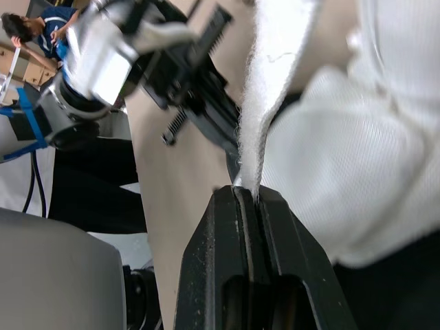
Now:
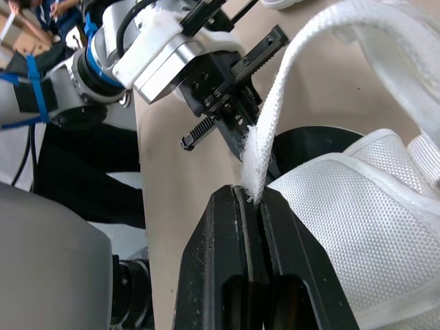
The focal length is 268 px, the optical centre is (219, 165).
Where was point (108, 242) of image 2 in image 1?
[117, 254]
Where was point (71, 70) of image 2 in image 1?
[55, 94]
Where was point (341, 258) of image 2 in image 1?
hidden
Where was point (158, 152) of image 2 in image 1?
[152, 159]
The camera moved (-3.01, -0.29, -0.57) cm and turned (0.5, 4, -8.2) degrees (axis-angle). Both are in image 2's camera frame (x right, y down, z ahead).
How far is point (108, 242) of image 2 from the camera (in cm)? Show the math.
Match in image 1: (117, 254)
Lens distortion: small
Corrected for the turn = (117, 254) rotated by (-0.5, -4, 8.2) degrees = (82, 242)
Parallax in x = 82 - 108 = -26 px
Pixels from centre = 82 - 219 = -137 px
Depth = (focal length * move right - pixels from centre * move ahead) / parallax = (268 * (-3.01) - (-137) * (-0.57)) / (-26) = (-806.68 - 78.09) / (-26) = -884.77 / (-26) = 34.0 cm
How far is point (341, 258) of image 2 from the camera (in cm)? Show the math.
Match in image 1: hidden, so can't triangulate
Depth by eye ≈ 11.3 cm
